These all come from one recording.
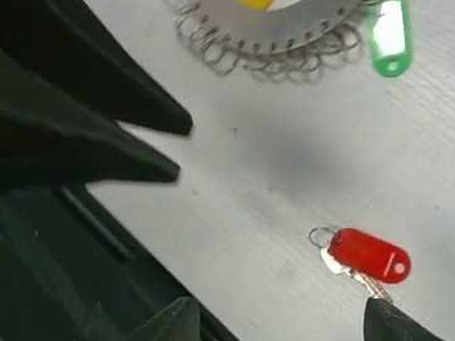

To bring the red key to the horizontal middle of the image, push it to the left.
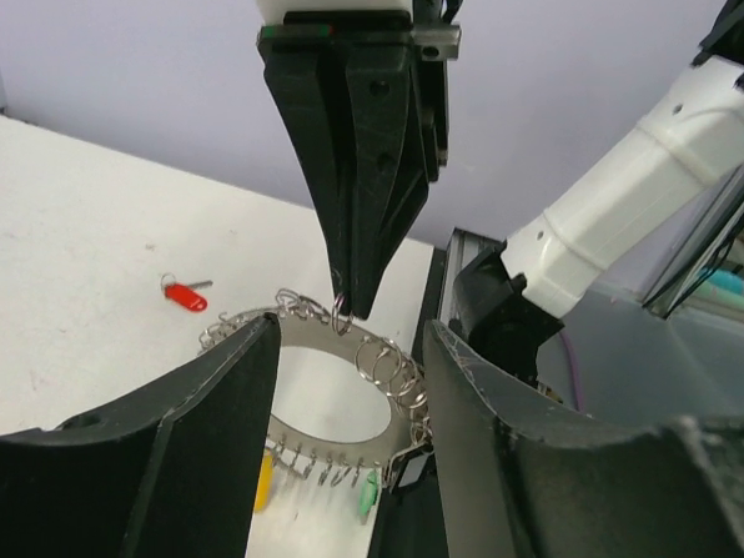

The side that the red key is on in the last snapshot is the left.
